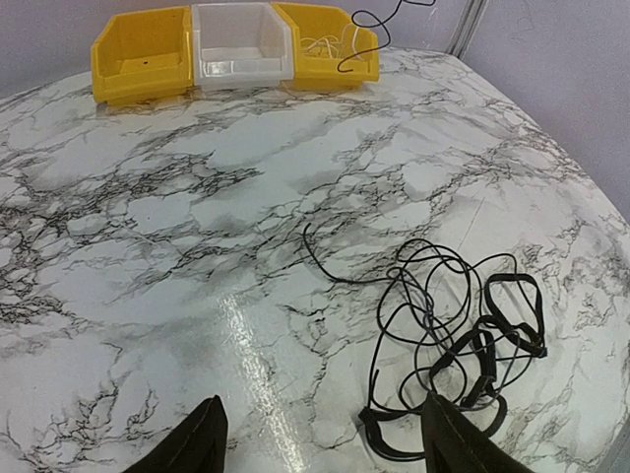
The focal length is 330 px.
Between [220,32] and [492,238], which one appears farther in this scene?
[220,32]

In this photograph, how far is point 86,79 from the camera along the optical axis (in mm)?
364

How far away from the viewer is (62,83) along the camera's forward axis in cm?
35.3

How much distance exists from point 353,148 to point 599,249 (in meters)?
0.357

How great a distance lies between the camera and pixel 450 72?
1.875 feet

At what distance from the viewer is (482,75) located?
658 millimetres

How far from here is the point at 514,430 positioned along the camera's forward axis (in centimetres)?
19.2

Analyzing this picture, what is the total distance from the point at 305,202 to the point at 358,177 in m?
0.065

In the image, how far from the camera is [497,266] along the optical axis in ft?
0.928

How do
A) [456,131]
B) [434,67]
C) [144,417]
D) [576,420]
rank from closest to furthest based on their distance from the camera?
[144,417], [576,420], [456,131], [434,67]

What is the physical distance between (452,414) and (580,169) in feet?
1.980

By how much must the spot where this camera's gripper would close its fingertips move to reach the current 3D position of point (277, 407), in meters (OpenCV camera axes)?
(-0.028, 0.046, 0.091)

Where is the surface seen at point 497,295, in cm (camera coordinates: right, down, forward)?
(15.6, 4.6, 26.3)

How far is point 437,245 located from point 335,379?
151 millimetres

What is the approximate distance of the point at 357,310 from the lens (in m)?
0.233

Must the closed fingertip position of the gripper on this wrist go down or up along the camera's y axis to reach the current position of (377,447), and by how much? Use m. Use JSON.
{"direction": "down", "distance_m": 0.070}

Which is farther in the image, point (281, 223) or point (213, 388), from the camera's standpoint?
point (281, 223)

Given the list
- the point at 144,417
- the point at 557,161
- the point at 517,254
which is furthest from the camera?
the point at 557,161

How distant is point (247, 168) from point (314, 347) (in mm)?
176

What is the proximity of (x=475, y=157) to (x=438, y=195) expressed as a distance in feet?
0.386

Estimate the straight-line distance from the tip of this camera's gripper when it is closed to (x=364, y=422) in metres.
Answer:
0.107

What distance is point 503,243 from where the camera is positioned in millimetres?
303

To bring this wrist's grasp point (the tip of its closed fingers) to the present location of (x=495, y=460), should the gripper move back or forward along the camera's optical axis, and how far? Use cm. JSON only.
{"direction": "back", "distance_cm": 3.9}

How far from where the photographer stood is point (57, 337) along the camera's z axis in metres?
0.175

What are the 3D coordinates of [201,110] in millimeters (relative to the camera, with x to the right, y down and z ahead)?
(-138, -151, 344)

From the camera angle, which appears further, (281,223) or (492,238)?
(492,238)

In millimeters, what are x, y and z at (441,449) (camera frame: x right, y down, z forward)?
(33, 57, 76)
